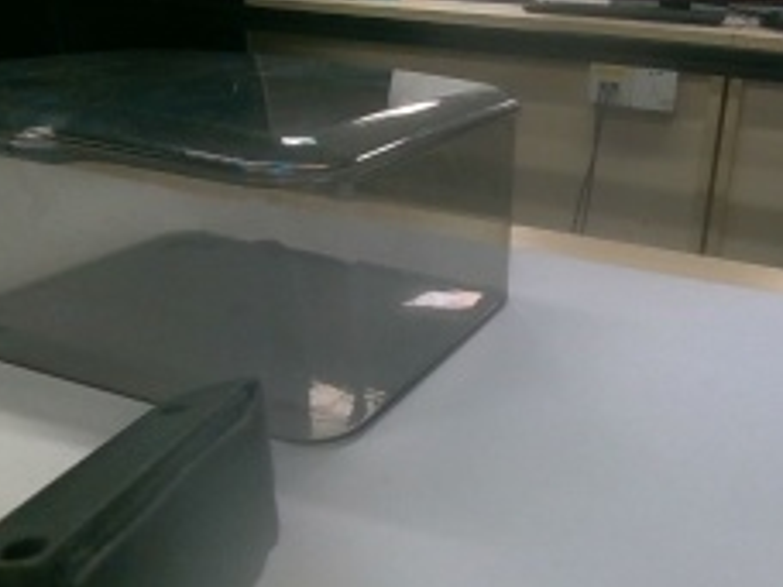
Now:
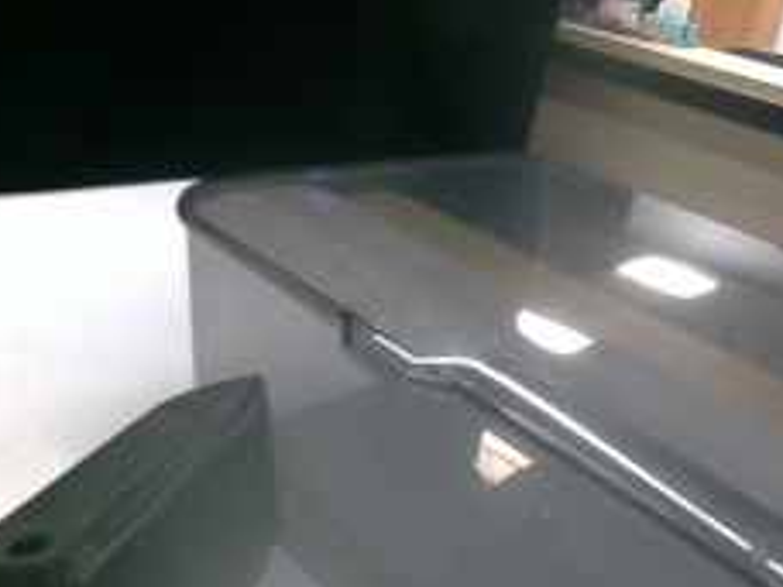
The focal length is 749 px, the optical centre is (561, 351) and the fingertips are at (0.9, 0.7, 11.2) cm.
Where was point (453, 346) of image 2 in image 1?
[47, 119]
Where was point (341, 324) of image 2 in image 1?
out of view
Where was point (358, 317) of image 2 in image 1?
out of view
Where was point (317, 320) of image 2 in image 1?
out of view
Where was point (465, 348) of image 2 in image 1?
[57, 118]
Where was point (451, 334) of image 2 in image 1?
[47, 114]
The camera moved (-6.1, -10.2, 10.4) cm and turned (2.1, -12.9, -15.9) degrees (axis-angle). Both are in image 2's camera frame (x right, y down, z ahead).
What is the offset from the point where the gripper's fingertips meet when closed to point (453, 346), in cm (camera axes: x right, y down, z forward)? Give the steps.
Match in image 1: (47, 119)
Lens distortion: small
Without the rotation = (47, 119) rotated by (-2.1, 12.9, 15.9) degrees = (334, 76)
Shift in y = 76 − 346 = -270 px
Pixels from centre = 76 − 351 = -275 px
Depth = (focal length × move down − pixels from centre × move ahead) ÷ shift = (749 × (-10.2) − (-275) × 10.4) ÷ (-270) = (-7639.8 − (-2860)) ÷ (-270) = -4779.8 ÷ (-270) = 17.7 cm
Right of the camera = (x − centre x) × depth ÷ focal length = (453 − 561) × 17.7 ÷ 749 = -2.6 cm
Down from the camera = (y − centre y) × depth ÷ focal length = (346 − 351) × 17.7 ÷ 749 = -0.1 cm
Offset = (right, down, depth) − fingertips = (-2.6, -0.1, 17.7) − (0.9, 0.7, 11.2) = (-3.5, -0.8, 6.5) cm
Between the fingers? no
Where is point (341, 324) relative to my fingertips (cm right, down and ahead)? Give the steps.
Match in image 1: out of view, so can't triangulate
Depth by eye ≈ 18.6 cm
Right of the camera = (x − centre x) × depth ÷ focal length = (341 − 561) × 18.6 ÷ 749 = -5.5 cm
Down from the camera = (y − centre y) × depth ÷ focal length = (324 − 351) × 18.6 ÷ 749 = -0.7 cm
Offset = (right, down, depth) − fingertips = (-5.5, -0.7, 18.6) − (0.9, 0.7, 11.2) = (-6.4, -1.4, 7.4) cm
Between the fingers? no
